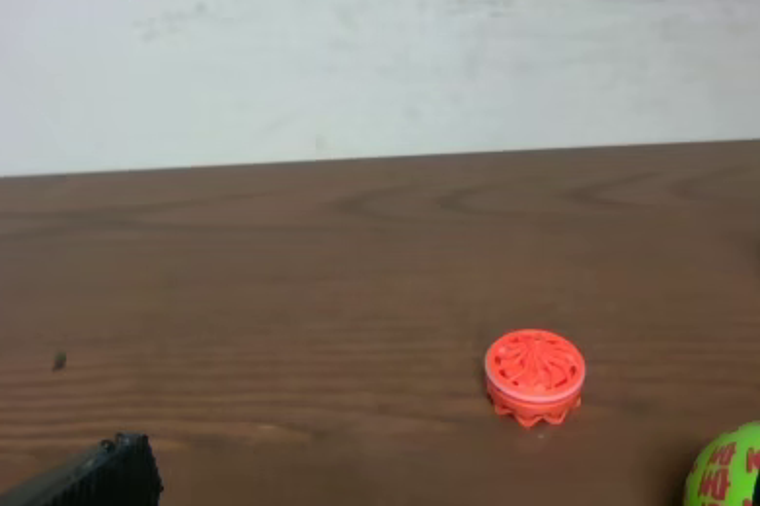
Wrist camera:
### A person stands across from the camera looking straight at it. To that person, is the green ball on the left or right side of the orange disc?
left

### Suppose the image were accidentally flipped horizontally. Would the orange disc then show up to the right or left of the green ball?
right

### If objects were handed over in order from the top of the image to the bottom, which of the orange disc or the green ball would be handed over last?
the green ball

